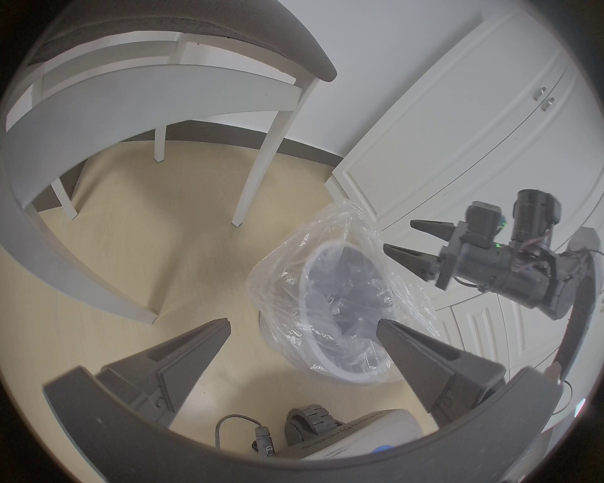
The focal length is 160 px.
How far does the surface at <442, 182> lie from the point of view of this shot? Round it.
44 cm
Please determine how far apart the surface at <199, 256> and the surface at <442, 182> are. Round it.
80 cm
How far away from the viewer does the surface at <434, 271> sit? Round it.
15 cm
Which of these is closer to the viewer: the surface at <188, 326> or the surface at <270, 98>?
the surface at <270, 98>
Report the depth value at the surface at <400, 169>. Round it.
55 cm
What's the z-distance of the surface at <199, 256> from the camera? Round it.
36 cm
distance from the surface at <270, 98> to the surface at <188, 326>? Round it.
42 cm
